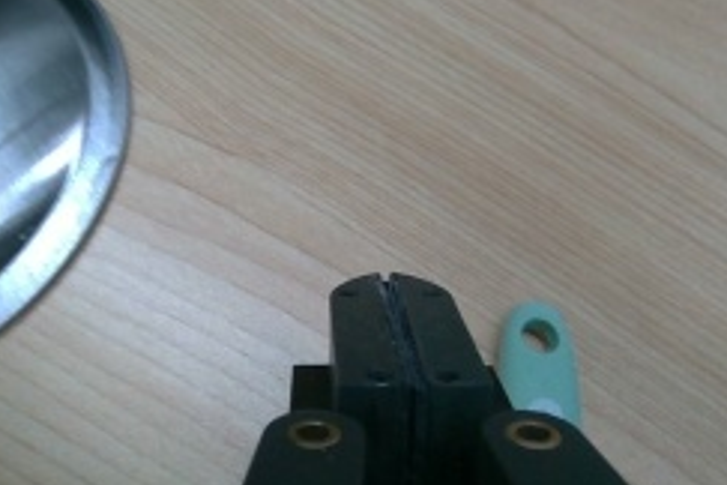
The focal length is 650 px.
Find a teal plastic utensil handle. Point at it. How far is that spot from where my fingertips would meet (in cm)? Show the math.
Where the fingertips would meet: at (381, 336), depth ≈ 11.2 cm
Teal plastic utensil handle: at (537, 351), depth ≈ 14.2 cm
Forward = object depth - fingertip depth = 14.2 - 11.2 = 3.0 cm
Right of the fingertips ≈ 3.7 cm
Down from the fingertips ≈ 0.6 cm
Straight-line distance = sqrt(forward^2 + right^2 + down^2) = sqrt(3.0^2 + 3.7^2 + 0.6^2) = 4.8 cm
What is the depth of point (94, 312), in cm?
14.2
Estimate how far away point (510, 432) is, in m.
0.072
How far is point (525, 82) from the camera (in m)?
0.171
